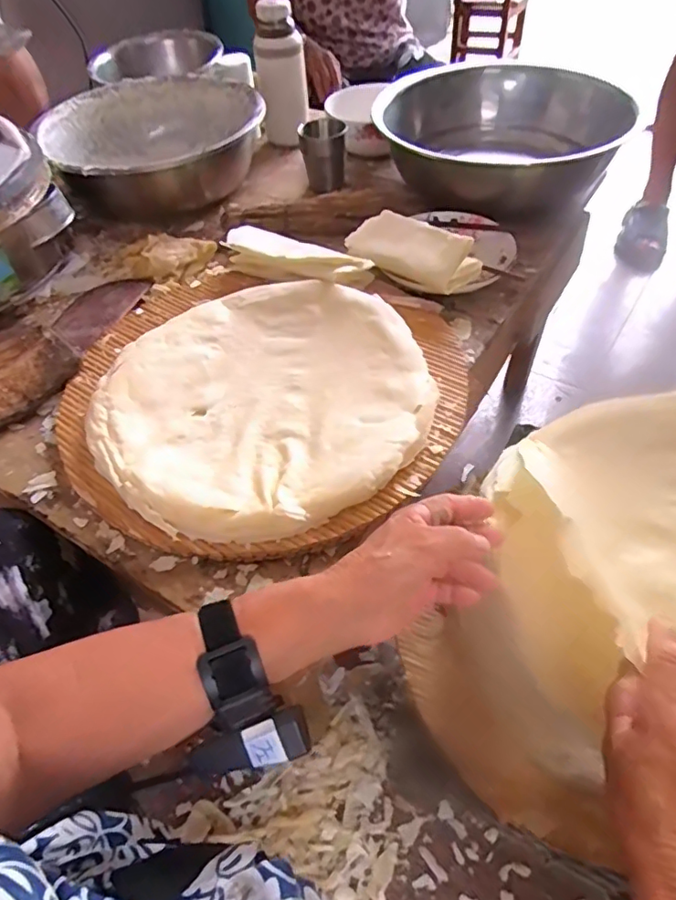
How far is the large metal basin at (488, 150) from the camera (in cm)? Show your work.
Opposite edges: (371, 110), (625, 141)
Actual span ≈ 39.5 cm
Apparent span = √((625 - 371)² + (141 - 110)²) = 256 px
Focal length ≈ 550 px
Depth = focal length × actual span / apparent span = 550 × 39.5 / 256 = 84.9 cm
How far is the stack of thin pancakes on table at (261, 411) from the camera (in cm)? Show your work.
Opposite edges: (87, 409), (436, 407)
Actual span ≈ 35.2 cm
Apparent span = √((436 - 87)² + (409 - 407)²) = 349 px
Depth = focal length × actual span / apparent span = 550 × 35.2 / 349 = 55.5 cm
